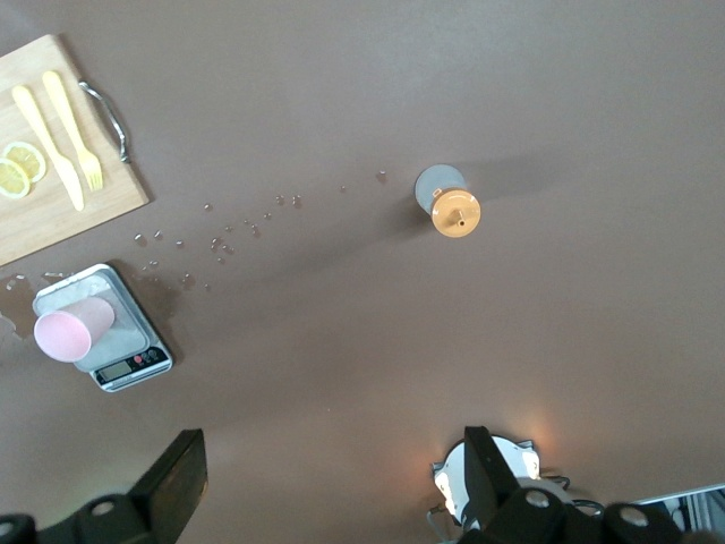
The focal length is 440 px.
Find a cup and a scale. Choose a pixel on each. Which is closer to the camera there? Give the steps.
Cup: pixel (66, 331), depth ≈ 59.6 cm
Scale: pixel (129, 354), depth ≈ 70.9 cm
Compare the depths: 59.6 < 70.9
Closer to the camera: cup
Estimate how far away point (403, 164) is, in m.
0.619
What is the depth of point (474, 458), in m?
0.135
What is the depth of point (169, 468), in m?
0.122
